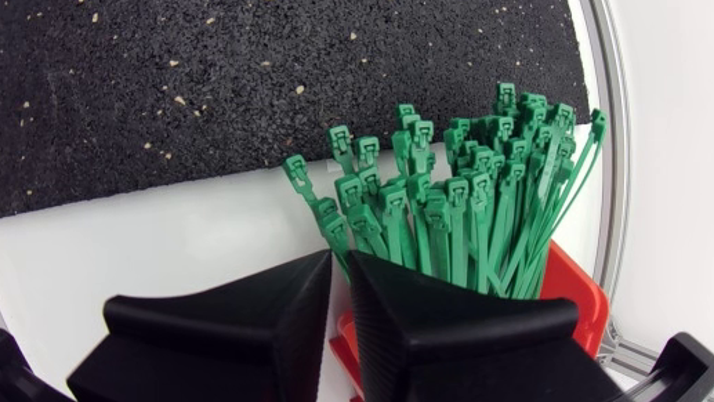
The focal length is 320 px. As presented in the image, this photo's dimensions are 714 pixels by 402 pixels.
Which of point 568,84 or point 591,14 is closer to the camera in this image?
point 568,84

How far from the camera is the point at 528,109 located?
11.2 cm

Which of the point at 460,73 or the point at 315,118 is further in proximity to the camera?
the point at 460,73

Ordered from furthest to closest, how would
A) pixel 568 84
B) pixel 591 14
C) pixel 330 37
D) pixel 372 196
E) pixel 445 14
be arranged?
pixel 591 14
pixel 568 84
pixel 445 14
pixel 330 37
pixel 372 196

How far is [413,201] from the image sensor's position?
0.369ft

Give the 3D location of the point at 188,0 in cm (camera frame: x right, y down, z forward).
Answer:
(-9.0, -10.6, 12.5)

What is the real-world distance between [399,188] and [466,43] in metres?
0.157

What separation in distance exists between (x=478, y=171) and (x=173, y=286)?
6.63 inches

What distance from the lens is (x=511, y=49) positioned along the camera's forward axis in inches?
8.63

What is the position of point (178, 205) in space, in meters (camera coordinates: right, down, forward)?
(-0.095, 0.004, 0.150)

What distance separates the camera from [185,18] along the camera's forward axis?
0.127 m

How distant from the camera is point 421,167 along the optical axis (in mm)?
120

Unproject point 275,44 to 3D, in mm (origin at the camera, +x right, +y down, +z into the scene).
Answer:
(-44, -83, 150)

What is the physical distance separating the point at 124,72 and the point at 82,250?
0.105 m

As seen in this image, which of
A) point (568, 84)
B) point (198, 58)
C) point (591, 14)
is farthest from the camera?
point (591, 14)

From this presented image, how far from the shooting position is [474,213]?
0.118 meters

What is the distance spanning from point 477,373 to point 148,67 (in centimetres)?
17.8

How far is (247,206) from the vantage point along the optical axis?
0.164m

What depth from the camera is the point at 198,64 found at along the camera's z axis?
13.5 centimetres

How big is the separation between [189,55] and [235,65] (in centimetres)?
2.6

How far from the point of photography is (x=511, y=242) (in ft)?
0.452

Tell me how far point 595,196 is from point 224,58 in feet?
1.493

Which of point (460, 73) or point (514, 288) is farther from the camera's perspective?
point (460, 73)
